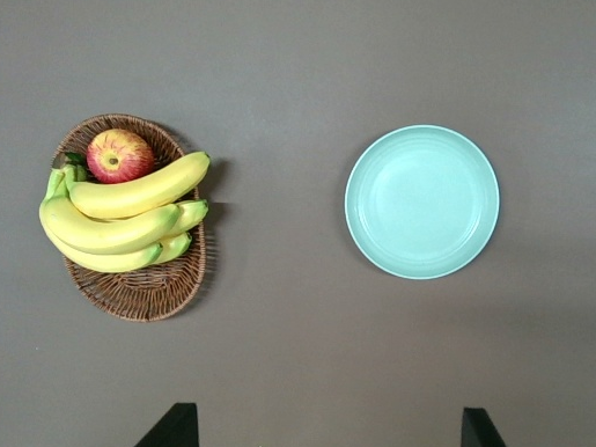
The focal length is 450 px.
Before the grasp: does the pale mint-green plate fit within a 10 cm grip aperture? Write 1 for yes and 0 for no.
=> 0
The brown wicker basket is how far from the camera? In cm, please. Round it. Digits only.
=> 64
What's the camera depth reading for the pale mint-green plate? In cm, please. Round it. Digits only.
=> 59
